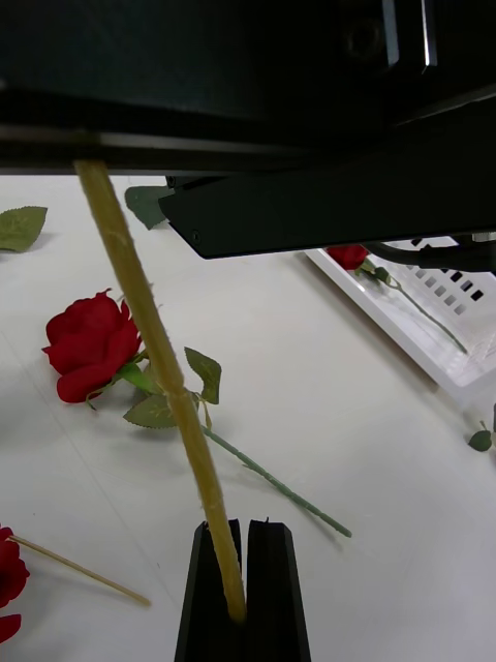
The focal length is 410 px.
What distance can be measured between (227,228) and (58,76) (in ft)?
0.205

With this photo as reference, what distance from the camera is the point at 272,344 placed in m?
0.491

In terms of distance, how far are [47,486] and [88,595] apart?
2.98 inches

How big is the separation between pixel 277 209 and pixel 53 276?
371 mm

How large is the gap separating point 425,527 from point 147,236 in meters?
0.460

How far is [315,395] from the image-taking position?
1.548 feet

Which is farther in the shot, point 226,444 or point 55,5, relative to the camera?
point 226,444

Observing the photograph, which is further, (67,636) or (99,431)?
(99,431)

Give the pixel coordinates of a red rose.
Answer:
(92, 347)

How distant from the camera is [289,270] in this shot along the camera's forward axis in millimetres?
621

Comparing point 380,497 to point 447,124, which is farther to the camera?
point 380,497

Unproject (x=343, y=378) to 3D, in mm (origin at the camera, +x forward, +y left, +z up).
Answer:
(516, -124, -59)

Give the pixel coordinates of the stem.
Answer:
(166, 372)

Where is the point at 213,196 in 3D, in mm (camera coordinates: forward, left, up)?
(99, 8, 33)

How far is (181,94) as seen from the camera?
4.7cm

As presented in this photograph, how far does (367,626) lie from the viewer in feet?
1.068

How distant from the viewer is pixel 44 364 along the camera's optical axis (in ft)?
1.110

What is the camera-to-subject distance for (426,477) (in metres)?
0.470

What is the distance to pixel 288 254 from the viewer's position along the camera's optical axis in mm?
652
